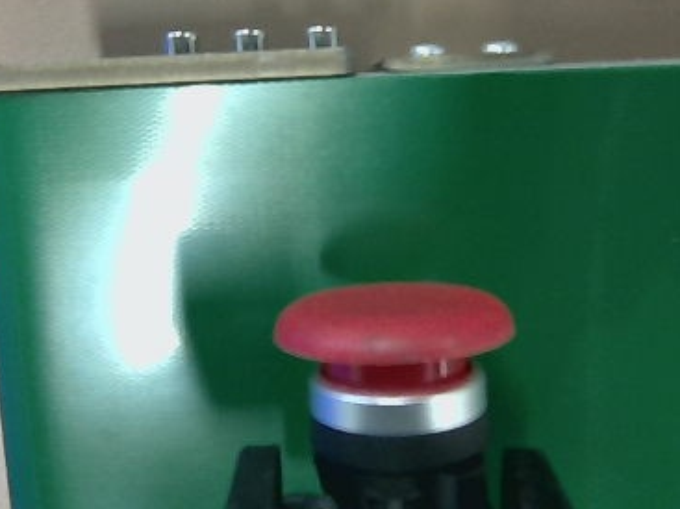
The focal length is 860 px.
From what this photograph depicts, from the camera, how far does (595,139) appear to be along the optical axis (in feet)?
0.55

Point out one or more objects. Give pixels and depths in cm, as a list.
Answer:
- red button (391, 330): 13.8 cm

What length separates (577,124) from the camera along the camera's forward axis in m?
0.17

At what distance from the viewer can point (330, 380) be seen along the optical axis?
5.66 inches

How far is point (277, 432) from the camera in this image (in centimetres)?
18.2

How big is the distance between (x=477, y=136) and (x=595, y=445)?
0.07 meters

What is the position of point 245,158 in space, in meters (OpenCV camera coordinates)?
(-0.019, -0.019, 0.169)

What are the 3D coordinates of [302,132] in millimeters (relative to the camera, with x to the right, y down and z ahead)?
(-7, -24, 168)

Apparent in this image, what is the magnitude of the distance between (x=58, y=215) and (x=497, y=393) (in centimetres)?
9.6

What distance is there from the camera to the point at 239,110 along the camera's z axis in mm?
167

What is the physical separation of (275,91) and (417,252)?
43 millimetres

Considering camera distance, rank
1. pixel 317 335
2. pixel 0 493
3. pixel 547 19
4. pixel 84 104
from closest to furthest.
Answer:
pixel 317 335 → pixel 84 104 → pixel 547 19 → pixel 0 493

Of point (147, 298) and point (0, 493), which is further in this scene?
point (0, 493)

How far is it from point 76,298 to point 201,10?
0.09 metres

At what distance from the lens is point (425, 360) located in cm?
13.7

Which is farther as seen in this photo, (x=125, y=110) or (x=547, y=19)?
(x=547, y=19)

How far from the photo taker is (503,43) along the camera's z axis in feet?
0.75

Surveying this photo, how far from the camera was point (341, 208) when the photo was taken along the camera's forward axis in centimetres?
17.2
